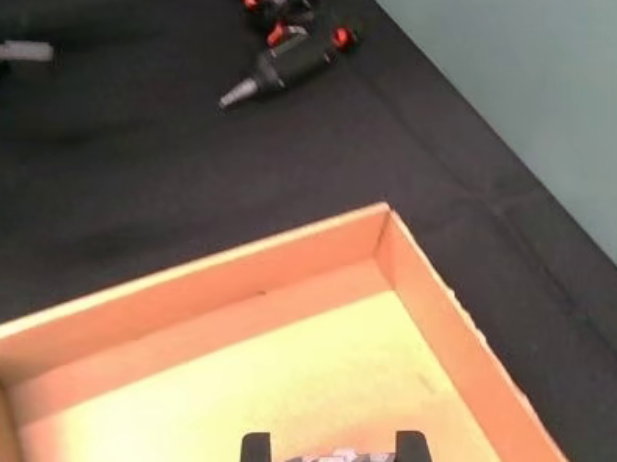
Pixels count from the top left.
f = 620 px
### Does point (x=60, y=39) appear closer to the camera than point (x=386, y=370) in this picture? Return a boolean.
False

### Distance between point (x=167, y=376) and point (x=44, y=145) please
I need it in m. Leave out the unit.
0.165

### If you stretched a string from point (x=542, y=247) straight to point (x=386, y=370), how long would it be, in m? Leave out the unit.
0.128

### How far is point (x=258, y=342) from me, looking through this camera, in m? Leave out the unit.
0.300

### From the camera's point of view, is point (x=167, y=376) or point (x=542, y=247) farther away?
point (x=542, y=247)

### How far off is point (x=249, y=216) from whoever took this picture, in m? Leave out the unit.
0.347

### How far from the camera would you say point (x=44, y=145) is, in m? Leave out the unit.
0.356

